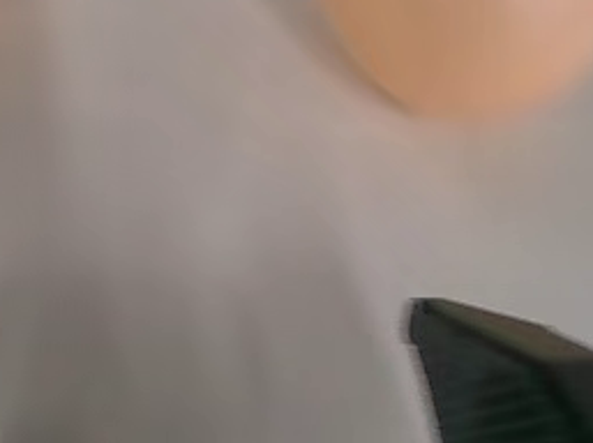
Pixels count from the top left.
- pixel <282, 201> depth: 5 inches
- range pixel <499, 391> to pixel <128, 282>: 2 inches
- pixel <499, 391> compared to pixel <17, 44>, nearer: pixel <499, 391>
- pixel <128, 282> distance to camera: 5 inches
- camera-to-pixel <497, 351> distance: 3 inches
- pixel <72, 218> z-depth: 5 inches
